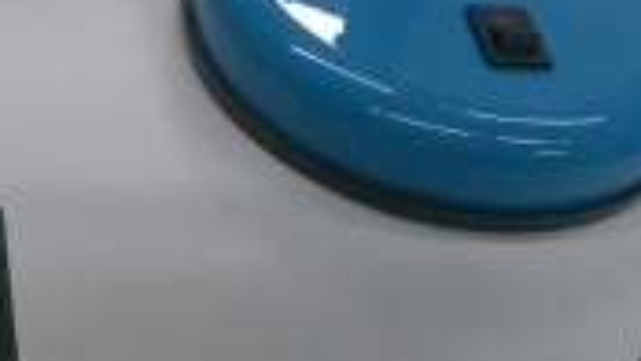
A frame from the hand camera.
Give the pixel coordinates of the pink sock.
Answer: I can't see the pink sock here.
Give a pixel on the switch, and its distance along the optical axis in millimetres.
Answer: x=510, y=31, 191 millimeters
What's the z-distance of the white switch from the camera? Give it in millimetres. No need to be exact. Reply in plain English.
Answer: I don't see a white switch.
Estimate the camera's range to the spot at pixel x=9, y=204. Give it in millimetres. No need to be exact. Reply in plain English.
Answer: Approximately 163 millimeters.
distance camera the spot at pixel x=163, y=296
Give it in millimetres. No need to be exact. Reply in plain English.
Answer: Approximately 156 millimeters.
